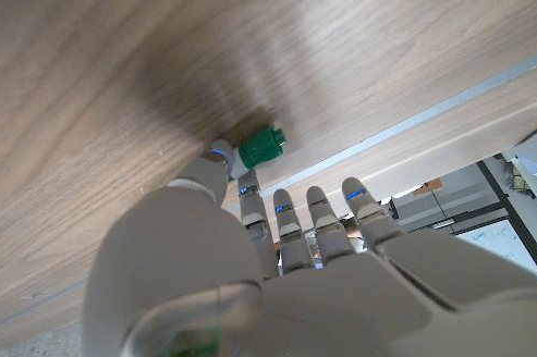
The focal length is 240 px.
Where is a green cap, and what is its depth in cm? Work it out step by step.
Position in the image: (259, 150)
Opposite edges: (241, 156), (283, 135)
Apparent span = sqrt((283 - 241)**2 + (156 - 135)**2) = 47 px
Physical span ~ 2.7 cm
Distance = focal length * physical span / apparent span = 240 * 2.7 / 47 = 13.8 cm
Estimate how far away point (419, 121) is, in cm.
20.1
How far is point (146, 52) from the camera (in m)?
0.089
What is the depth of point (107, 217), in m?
0.193
